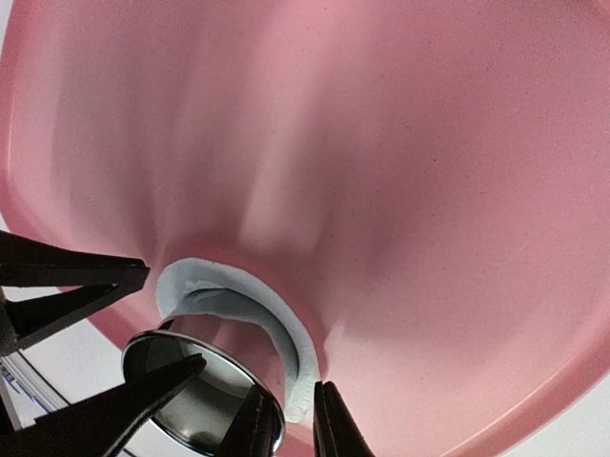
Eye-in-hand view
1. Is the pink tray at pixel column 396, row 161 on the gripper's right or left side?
Confirmed: right.
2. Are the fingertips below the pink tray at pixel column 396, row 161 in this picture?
Yes.
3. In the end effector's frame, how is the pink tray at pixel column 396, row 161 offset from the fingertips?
Move 25mm to the right, 66mm up and 24mm forward.
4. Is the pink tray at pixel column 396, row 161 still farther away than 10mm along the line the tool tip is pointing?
yes
